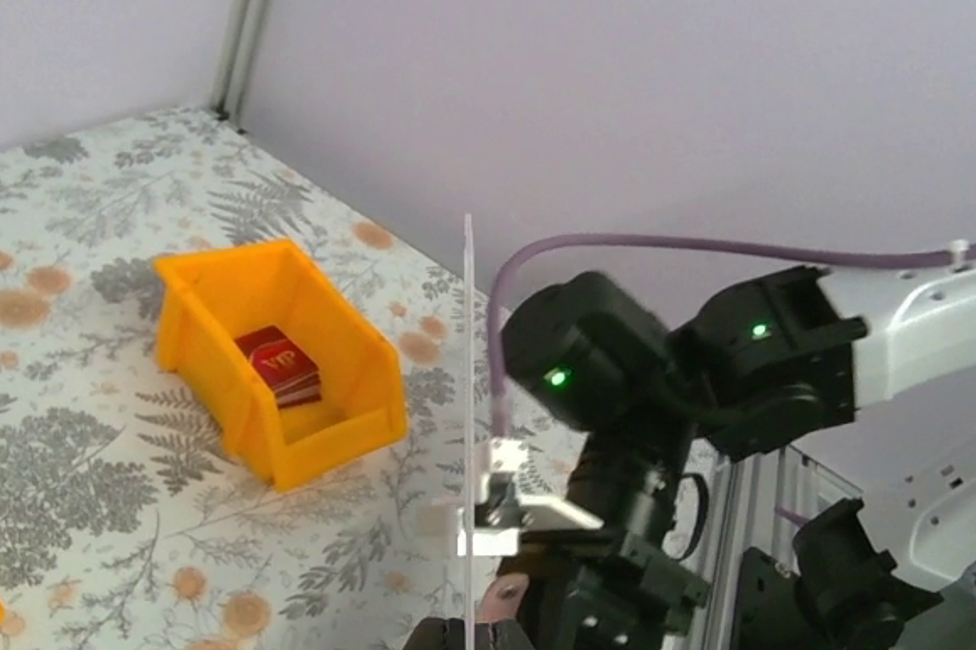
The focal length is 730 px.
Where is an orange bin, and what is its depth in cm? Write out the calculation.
Pixel: (247, 287)
Endpoints: (192, 254), (357, 457)
Apparent size = sqrt((357 - 192)^2 + (457 - 254)^2) = 262 px
Actual size: about 18.8 cm
Depth = focal length * actual size / apparent size = 730 * 18.8 / 262 = 52.4 cm
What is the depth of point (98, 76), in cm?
69.4
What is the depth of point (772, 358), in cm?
34.0
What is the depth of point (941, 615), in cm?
72.2
